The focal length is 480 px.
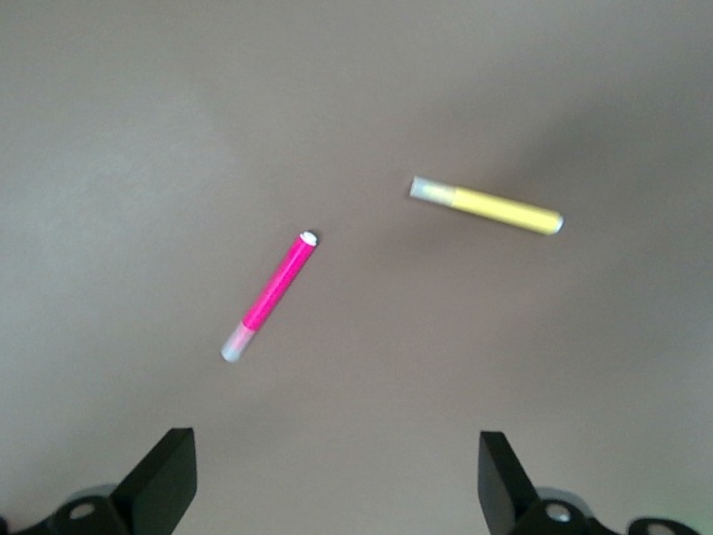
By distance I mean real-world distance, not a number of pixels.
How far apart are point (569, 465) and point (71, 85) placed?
22.17 inches

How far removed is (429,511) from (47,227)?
443mm

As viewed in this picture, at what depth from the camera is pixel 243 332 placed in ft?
1.39

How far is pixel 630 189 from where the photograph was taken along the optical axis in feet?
1.33

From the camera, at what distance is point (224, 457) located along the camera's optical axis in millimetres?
461

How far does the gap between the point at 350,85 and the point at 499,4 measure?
12.9 centimetres

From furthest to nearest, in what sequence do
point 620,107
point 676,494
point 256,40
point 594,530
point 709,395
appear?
point 676,494, point 709,395, point 620,107, point 256,40, point 594,530

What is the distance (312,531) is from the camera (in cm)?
49.2

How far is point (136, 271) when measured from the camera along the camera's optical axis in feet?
1.33

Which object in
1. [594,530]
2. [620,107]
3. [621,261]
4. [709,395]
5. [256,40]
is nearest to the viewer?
[594,530]

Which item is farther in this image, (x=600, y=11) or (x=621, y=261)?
(x=621, y=261)

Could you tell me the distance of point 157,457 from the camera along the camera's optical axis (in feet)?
0.43

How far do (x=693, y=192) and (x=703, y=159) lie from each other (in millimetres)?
28

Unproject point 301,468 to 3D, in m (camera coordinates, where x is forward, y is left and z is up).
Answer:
(0.469, 0.053, -0.196)

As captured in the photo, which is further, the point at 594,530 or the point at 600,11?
the point at 600,11

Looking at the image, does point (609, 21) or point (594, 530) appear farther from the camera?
point (609, 21)

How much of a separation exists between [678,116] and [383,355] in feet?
1.06

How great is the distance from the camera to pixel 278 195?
1.292 feet

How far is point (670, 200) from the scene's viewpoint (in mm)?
411

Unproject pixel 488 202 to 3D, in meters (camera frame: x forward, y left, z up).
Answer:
(0.397, -0.110, 0.054)

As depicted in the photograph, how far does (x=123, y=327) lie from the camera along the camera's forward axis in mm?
418

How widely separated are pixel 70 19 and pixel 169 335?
0.825 feet

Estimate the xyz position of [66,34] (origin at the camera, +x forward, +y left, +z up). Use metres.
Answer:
(0.352, 0.209, 0.169)
